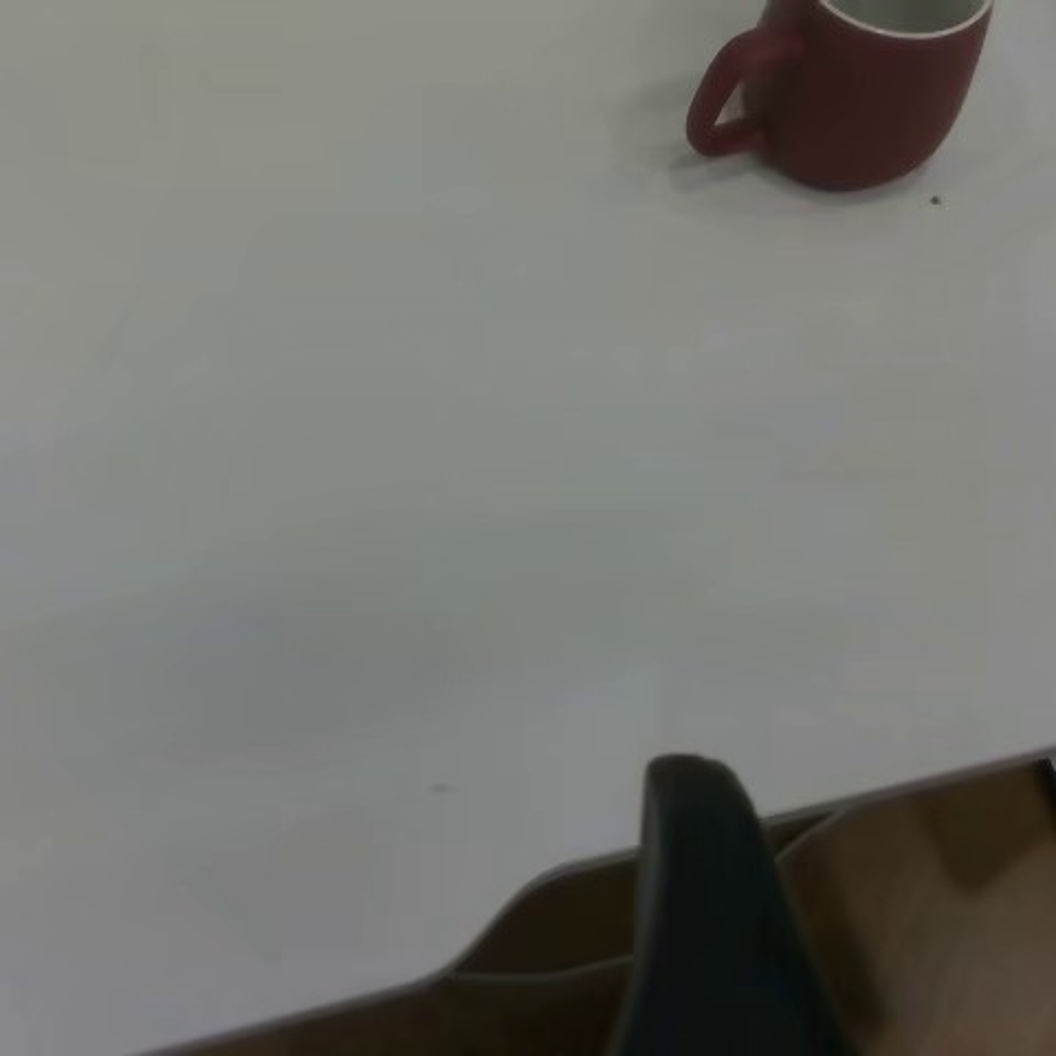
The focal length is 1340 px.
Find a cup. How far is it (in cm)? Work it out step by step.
Position in the image: (854, 82)
Opposite edges: (696, 95), (964, 95)
Size in the image = 964 − 696 = 268 px
Actual size ≈ 10.9 cm
Depth = focal length × actual size ÷ size in the image = 1340 × 10.9 ÷ 268 = 54.5 cm
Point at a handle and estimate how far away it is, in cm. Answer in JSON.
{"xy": [766, 45], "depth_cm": 53.2}
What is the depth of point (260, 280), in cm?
55.7
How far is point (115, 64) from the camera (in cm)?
61.0
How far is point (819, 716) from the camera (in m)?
0.48
